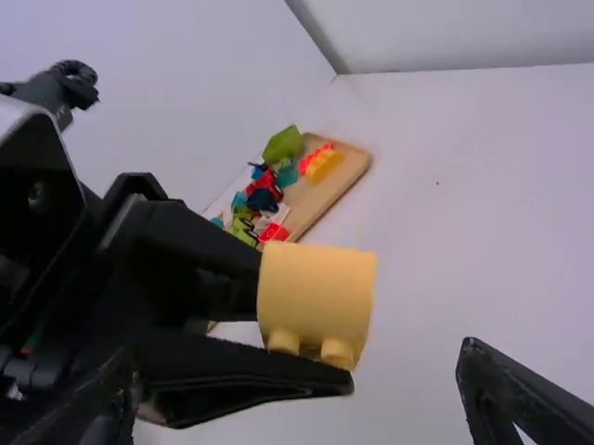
[request] sideways and vertical correction to aim the gripper at the yellow block located at (314, 289), in millimeters?
[reply] 4mm right, 13mm up
[request] What is the projected distance from the fingertips to the yellow block located at (314, 289) along the approach direction, in millimeters?
[reply] 13mm
